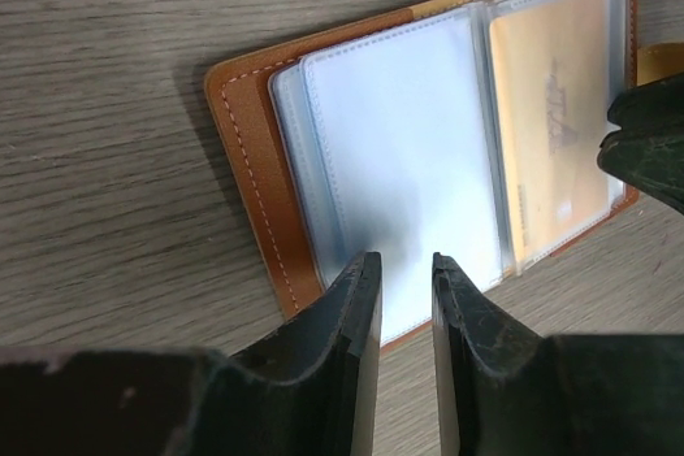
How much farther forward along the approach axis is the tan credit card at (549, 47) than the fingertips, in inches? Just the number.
2.6
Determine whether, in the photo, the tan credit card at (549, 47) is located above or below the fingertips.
above
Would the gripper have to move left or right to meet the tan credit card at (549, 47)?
right
